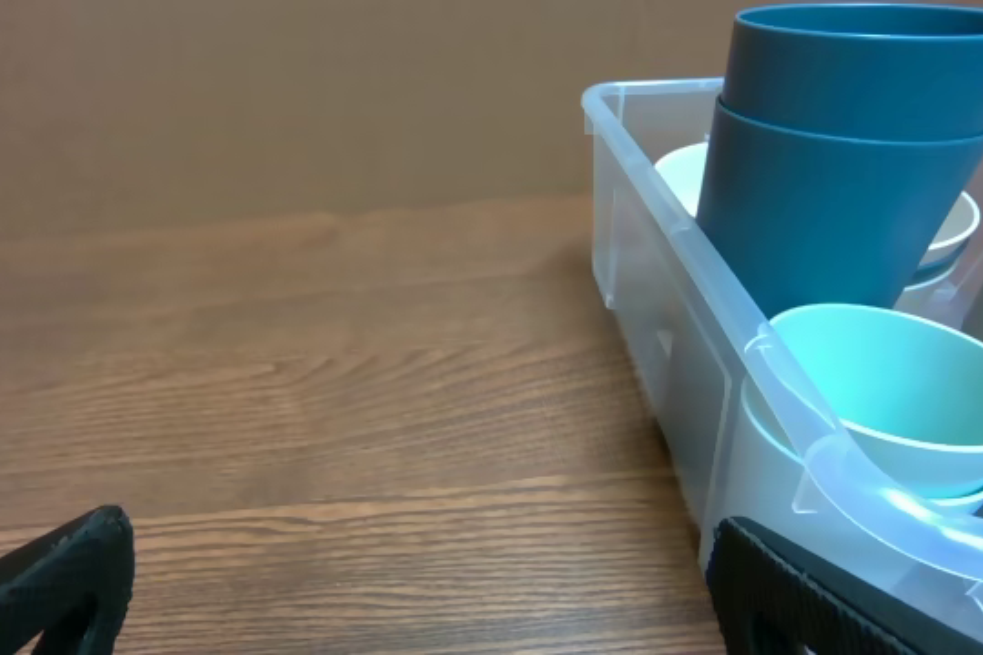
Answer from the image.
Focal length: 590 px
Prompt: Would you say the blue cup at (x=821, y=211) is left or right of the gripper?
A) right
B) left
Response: A) right

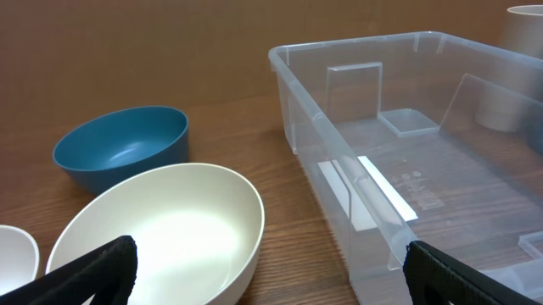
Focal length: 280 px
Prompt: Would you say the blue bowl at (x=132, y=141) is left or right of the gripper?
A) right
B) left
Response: B) left

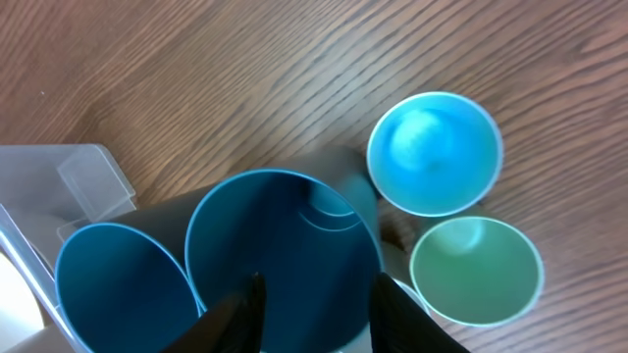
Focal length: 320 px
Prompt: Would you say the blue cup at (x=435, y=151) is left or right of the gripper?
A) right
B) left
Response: A) right

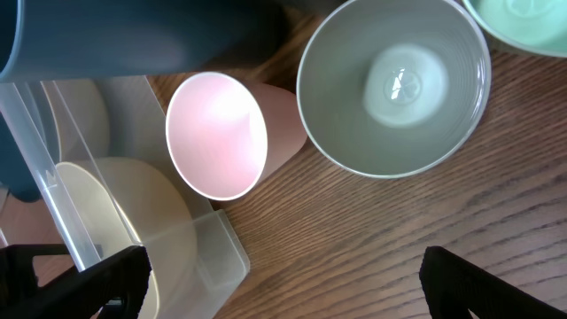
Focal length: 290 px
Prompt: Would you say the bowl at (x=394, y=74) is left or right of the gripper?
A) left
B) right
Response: B) right

